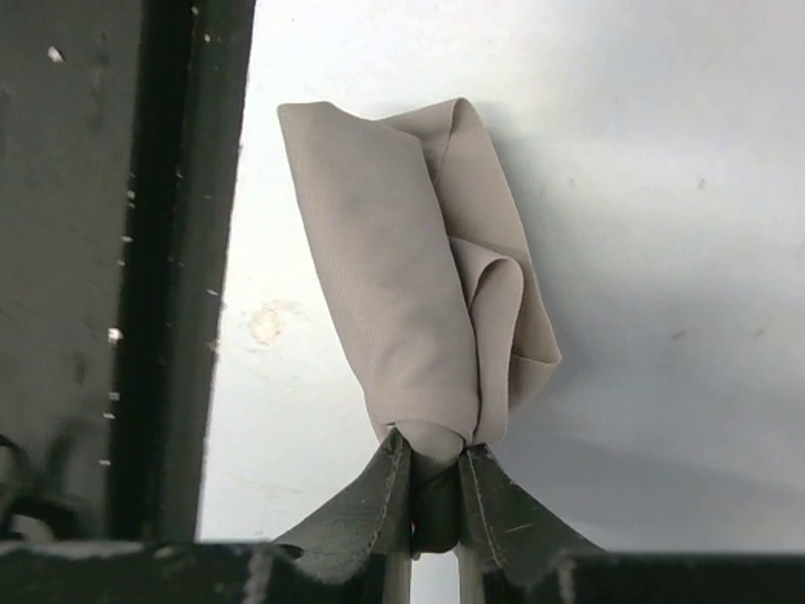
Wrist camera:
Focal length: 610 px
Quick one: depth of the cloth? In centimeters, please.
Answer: Around 13.4 cm.
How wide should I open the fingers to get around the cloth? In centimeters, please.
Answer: Around 4.9 cm.
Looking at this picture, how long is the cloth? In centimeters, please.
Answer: Around 7.8 cm.
